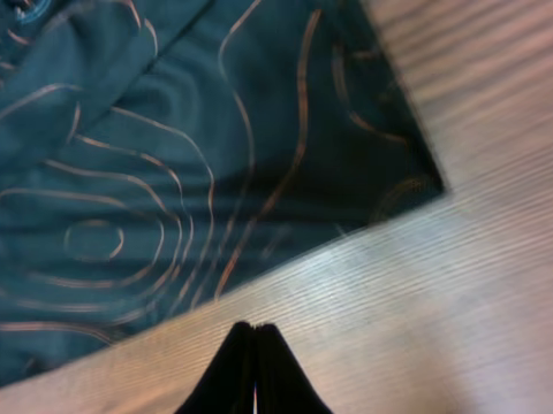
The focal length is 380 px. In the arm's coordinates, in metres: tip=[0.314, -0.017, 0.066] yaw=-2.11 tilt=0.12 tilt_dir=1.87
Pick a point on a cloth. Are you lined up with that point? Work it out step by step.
Cloth: at (145, 143)
Where the gripper would land: (269, 200)
Gap right in the image ≈ -0.052 m
Gap up in the image ≈ 0.023 m
Image right, in the arm's axes = (cos(yaw), sin(yaw)) = (cos(-2.11), sin(-2.11)) = (-0.513, -0.858)
Image up, in the arm's axes = (-sin(yaw), cos(yaw)) = (0.858, -0.513)
Move = gap right · image right + gap up · image up = -0.052 · (-0.513, -0.858) + 0.023 · (0.858, -0.513) = (0.046, 0.033) m
Goal = tip + move = (0.314, -0.017) + (0.046, 0.033) = (0.360, 0.016) m
Distance to move = √(0.046² + 0.033²) = 0.057 m
Lined up (within 0.02 m)? 0.057 ≥ 0.02, so no
